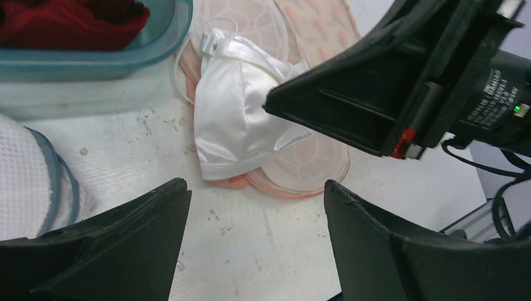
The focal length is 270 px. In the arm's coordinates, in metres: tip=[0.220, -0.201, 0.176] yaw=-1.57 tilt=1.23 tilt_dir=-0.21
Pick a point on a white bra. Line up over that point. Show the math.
White bra: pixel (242, 135)
Where the gripper would land: (181, 207)
Offset right in the picture ≈ 0.032 m
Offset up in the picture ≈ 0.062 m
Picture right, in the arm's axes = (cos(yaw), sin(yaw)) = (cos(-1.57), sin(-1.57)) = (0.001, -1.000)
Picture up, in the arm's axes = (-sin(yaw), cos(yaw)) = (1.000, 0.001)
Move = offset right * picture right + offset up * picture up = 0.032 * (0.001, -1.000) + 0.062 * (1.000, 0.001) = (0.062, -0.032) m
Target = tip + move = (0.220, -0.201) + (0.062, -0.032) = (0.282, -0.233) m
Length of the move = sqrt(0.062^2 + (-0.032)^2) = 0.070 m
Lined up before the move (within 0.02 m)? 0.070 >= 0.02, so no
